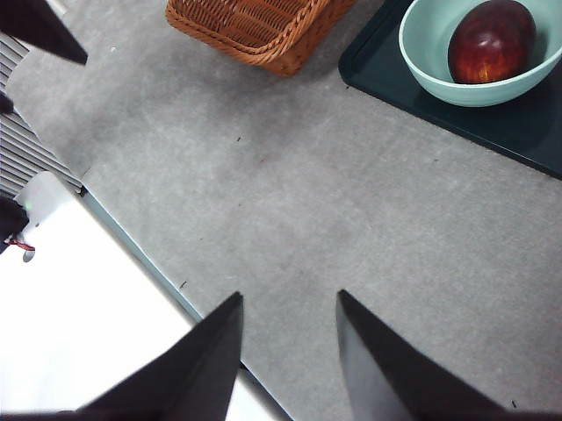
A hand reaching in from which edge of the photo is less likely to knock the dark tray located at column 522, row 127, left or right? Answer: left
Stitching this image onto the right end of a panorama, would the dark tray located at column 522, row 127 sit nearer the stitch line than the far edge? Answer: no
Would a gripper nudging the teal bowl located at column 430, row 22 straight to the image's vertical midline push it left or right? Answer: left
